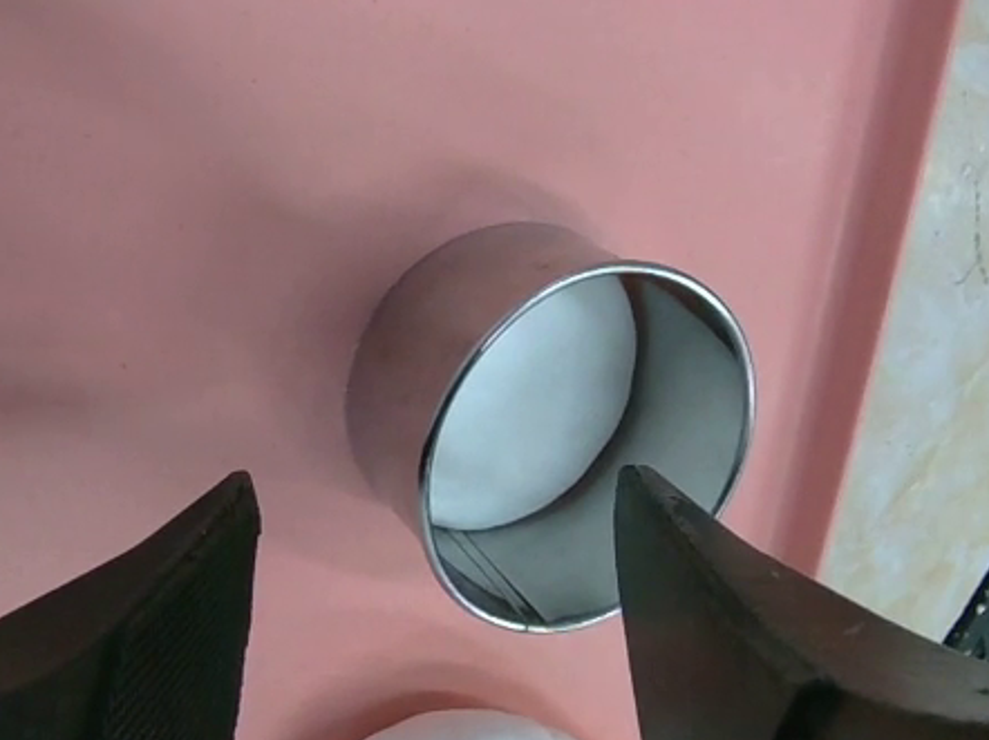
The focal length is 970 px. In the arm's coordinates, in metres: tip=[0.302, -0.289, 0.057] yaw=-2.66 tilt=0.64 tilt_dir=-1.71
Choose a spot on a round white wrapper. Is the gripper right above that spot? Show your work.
Round white wrapper: at (524, 430)
Where the gripper would land: (414, 461)
Gap right in the image ≈ 0.035 m
Gap up in the image ≈ -0.013 m (as if seen from straight overhead; perspective puts the point's pixel above the landing spot)
Image right, in the arm's axes = (cos(yaw), sin(yaw)) = (cos(-2.66), sin(-2.66)) = (-0.886, -0.463)
Image up, in the arm's axes = (-sin(yaw), cos(yaw)) = (0.463, -0.886)
Move = gap right × image right + gap up × image up = 0.035 × (-0.886, -0.463) + (-0.013) × (0.463, -0.886) = (-0.037, -0.005) m
Goal = tip + move = (0.302, -0.289) + (-0.037, -0.005) = (0.265, -0.294) m
Distance to move = √((-0.037)² + (-0.005)²) = 0.037 m
Lined up (within 0.02 m)? 0.037 ≥ 0.02, so no
